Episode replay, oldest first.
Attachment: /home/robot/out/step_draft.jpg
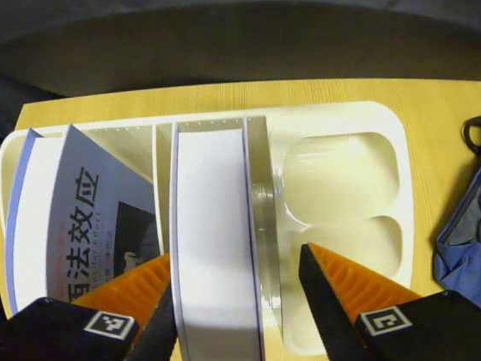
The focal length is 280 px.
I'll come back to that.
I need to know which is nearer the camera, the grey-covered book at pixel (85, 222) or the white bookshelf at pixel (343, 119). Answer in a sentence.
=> Out of the grey-covered book at pixel (85, 222) and the white bookshelf at pixel (343, 119), closest to the camera is the grey-covered book.
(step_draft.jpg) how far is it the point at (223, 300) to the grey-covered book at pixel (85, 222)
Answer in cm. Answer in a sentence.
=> The distance of the point at (223, 300) from the grey-covered book at pixel (85, 222) is about 7.8 cm.
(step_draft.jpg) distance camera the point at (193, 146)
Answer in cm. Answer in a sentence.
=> From where the picture was taken, the point at (193, 146) is about 12.8 cm away.
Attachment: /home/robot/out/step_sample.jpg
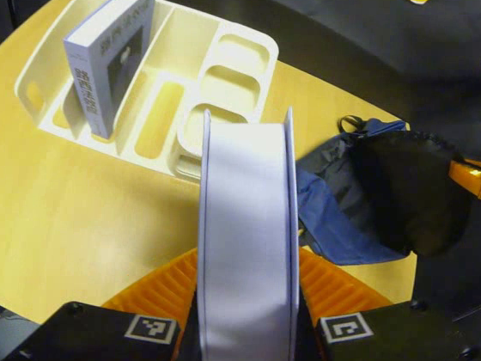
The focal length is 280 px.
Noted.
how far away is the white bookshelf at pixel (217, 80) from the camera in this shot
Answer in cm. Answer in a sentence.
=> In this image, the depth of the white bookshelf at pixel (217, 80) is roughly 36.1 cm.
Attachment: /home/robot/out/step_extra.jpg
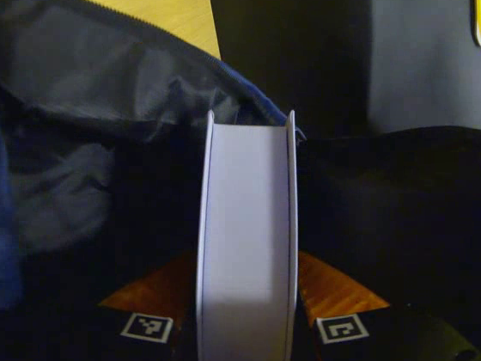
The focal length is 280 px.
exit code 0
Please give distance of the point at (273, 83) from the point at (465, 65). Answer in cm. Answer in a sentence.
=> A straight line from the point at (273, 83) to the point at (465, 65) would be 27.5 cm long.
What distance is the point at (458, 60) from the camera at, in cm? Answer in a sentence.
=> Seen from the camera, the point at (458, 60) lies at a depth of 23.8 cm.
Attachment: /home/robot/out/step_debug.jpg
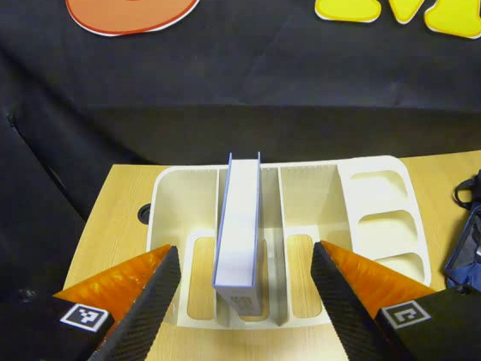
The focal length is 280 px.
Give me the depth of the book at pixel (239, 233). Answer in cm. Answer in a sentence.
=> The distance between the lens and the book at pixel (239, 233) is 20.9 cm.
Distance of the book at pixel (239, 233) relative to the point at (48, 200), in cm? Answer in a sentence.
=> The estimated distance from the book at pixel (239, 233) to the point at (48, 200) is 67.0 cm.
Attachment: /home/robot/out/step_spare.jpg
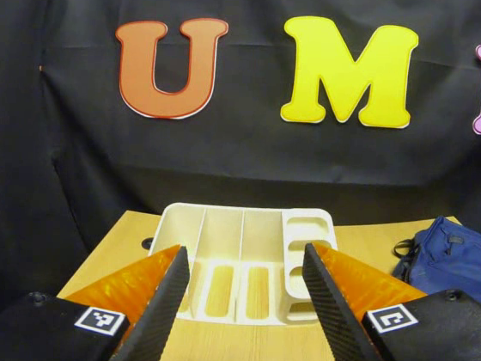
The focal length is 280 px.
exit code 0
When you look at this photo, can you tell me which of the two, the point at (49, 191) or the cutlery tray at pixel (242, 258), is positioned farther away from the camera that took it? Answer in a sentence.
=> In terms of distance to the camera, between the point at (49, 191) and the cutlery tray at pixel (242, 258) the larger belongs to the point at (49, 191).
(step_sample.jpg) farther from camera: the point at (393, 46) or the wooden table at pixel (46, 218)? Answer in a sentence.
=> Checking the point at (393, 46) against the wooden table at pixel (46, 218), the farther from the camera turns out to be the point at (393, 46).
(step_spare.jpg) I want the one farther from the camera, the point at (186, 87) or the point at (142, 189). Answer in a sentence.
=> Of the two, the point at (186, 87) and the point at (142, 189), the farther is the point at (142, 189).
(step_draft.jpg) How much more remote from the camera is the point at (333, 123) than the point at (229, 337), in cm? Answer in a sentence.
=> The depth of the point at (333, 123) minus the depth of the point at (229, 337) comes out to 7.6 cm.
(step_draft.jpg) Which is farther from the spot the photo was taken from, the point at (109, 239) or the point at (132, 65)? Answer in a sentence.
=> From the camera's viewpoint, the farther of the point at (109, 239) and the point at (132, 65) is the point at (132, 65).
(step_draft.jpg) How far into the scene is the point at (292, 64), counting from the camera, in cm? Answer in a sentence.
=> Measured from the camera, the point at (292, 64) is 34.3 cm away.
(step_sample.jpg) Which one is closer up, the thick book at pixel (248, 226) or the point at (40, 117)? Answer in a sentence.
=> Of the thick book at pixel (248, 226) and the point at (40, 117), the lower depth value goes to the thick book at pixel (248, 226).
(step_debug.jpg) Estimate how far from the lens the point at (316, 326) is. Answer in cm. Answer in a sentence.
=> The photo places the point at (316, 326) at a depth of 35.7 cm.
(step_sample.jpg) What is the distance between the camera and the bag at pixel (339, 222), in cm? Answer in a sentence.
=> The distance from the camera to the bag at pixel (339, 222) comes out to 50.6 cm.
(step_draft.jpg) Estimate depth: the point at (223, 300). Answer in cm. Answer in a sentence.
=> Looking through the camera, the point at (223, 300) is about 10.5 cm away.
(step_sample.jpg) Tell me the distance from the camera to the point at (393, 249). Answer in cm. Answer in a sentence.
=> The distance from the camera to the point at (393, 249) is 55.0 cm.
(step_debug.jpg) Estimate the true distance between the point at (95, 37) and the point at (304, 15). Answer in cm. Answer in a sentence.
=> Taking depth into account, the point at (95, 37) and the point at (304, 15) are 32.4 cm apart.
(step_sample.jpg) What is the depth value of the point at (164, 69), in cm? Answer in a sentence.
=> The point at (164, 69) lies at roughly 48.5 cm from the camera.
